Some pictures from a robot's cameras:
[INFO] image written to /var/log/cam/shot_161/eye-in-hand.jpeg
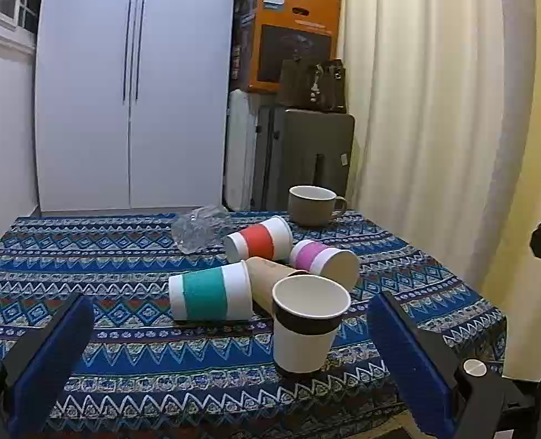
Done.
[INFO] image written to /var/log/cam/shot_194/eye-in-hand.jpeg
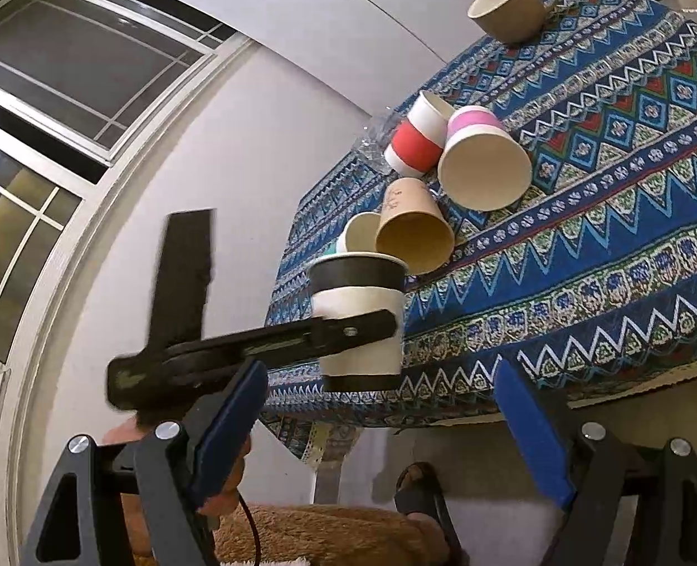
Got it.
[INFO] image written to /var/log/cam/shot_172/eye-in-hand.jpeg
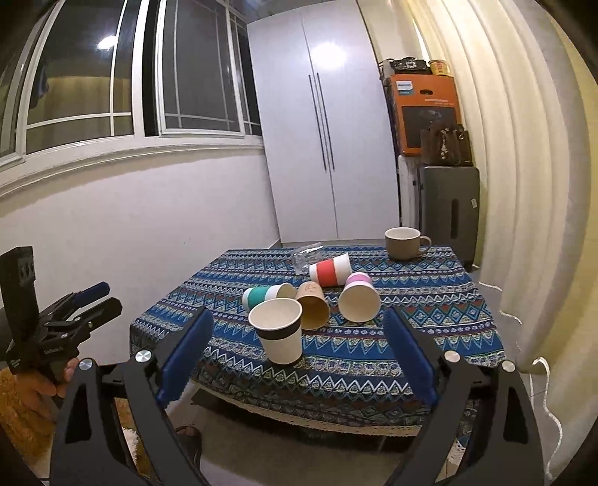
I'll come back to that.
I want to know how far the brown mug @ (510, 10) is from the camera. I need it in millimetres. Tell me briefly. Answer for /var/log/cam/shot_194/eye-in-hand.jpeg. 275mm or so.
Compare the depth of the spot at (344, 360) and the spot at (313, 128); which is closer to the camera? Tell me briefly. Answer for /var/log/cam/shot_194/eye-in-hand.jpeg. The spot at (344, 360) is the nearer one.
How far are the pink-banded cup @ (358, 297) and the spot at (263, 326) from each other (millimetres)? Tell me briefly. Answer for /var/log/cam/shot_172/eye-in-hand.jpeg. They're about 175mm apart.
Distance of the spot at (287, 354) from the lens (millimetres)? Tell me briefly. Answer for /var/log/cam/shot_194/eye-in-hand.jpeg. 158mm.
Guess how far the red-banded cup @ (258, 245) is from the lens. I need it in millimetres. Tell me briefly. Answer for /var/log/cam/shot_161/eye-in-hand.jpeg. It's about 507mm away.
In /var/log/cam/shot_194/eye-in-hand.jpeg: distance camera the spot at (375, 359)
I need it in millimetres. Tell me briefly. Its depth is about 214mm.
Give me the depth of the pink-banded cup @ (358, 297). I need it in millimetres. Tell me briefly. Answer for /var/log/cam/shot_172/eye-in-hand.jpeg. I'd say 374mm.
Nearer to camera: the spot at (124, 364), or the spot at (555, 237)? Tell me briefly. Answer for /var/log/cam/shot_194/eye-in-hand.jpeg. Closer: the spot at (124, 364)
